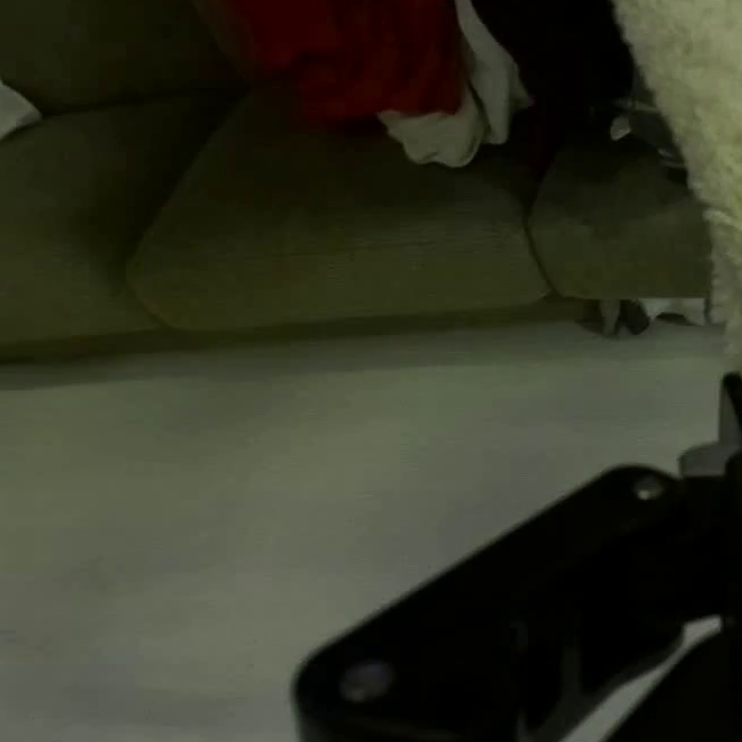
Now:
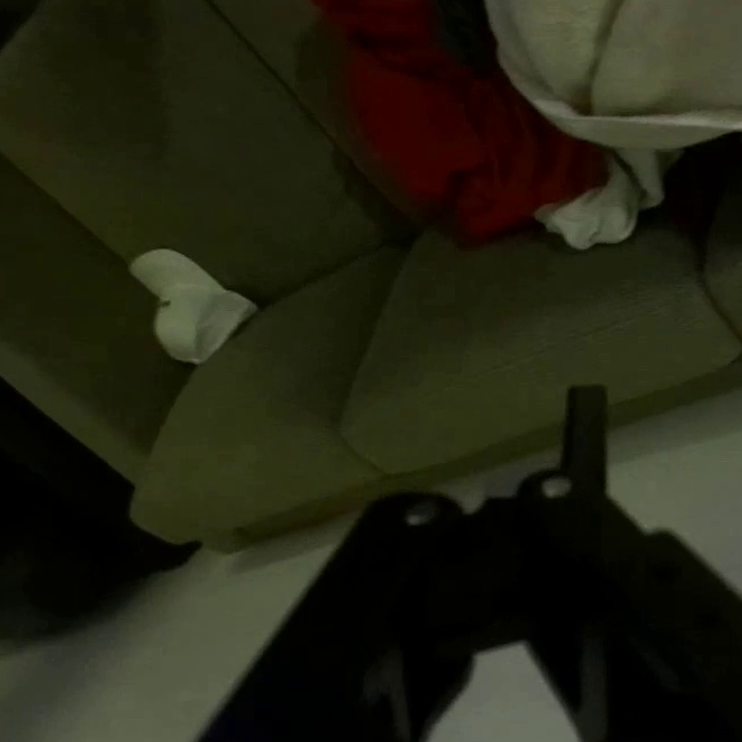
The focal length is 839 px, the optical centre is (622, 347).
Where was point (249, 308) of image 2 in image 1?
[31, 114]
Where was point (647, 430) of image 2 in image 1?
[443, 342]
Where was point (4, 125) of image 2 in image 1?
out of view
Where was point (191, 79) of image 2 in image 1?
out of view
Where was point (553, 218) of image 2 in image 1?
[397, 126]
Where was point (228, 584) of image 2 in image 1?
out of view
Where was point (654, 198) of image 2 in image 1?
[498, 137]
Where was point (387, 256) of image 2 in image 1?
[207, 103]
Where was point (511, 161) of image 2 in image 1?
[368, 60]
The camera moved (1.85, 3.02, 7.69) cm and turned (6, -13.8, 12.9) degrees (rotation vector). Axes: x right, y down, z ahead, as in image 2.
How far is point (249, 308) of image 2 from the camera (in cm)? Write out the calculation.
In image 1: (31, 114)
Lens distortion: small
Corrected for the turn = (31, 114) rotated by (-6, 13.8, -12.9) degrees = (277, 326)
Parallax in x = 277 - 249 = 28 px
Pixels from centre = 277 - 622 = -345 px
Depth = (focal length * move right - pixels from centre * move ahead) / parallax = (839 * 1.85 - (-345) * 7.69) / 28 = (1552.15 - (-2653.05)) / 28 = 4205.2 / 28 = 150.2 cm
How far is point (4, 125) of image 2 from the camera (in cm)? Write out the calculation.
In image 1: out of view, so can't triangulate
Estimated depth ≈ 134.1 cm
